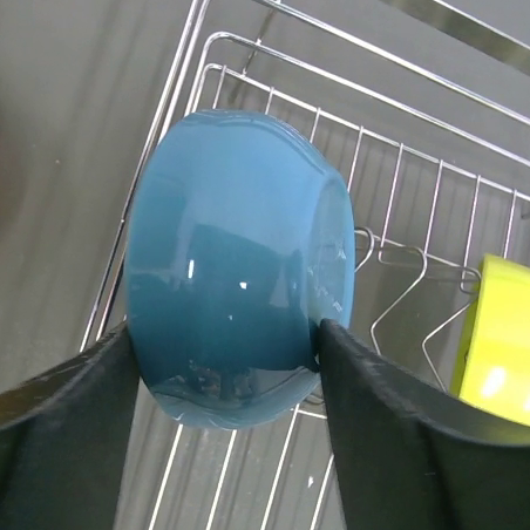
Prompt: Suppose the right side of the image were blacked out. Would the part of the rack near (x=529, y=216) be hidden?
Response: Yes.

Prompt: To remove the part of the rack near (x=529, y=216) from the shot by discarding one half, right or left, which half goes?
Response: Right.

